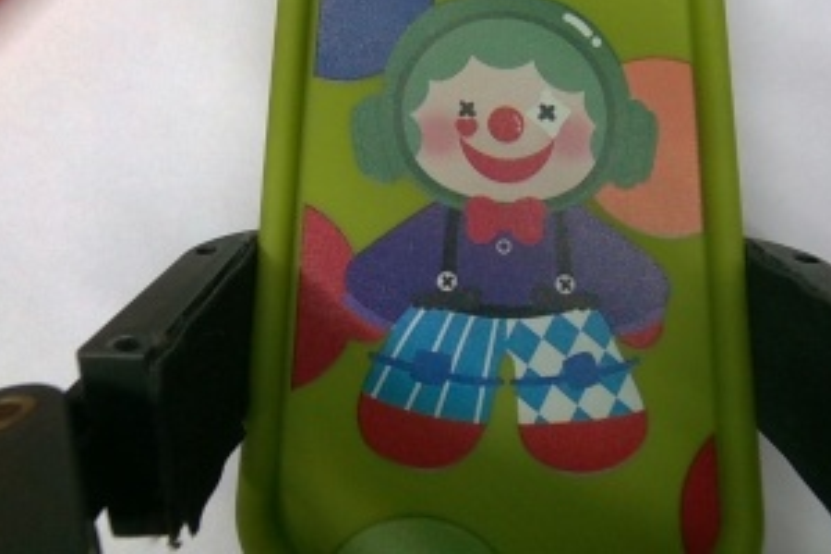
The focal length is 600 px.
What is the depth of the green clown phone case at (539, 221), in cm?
7.4
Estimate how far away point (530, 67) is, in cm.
7.9
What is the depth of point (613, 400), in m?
0.07
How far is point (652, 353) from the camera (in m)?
0.07
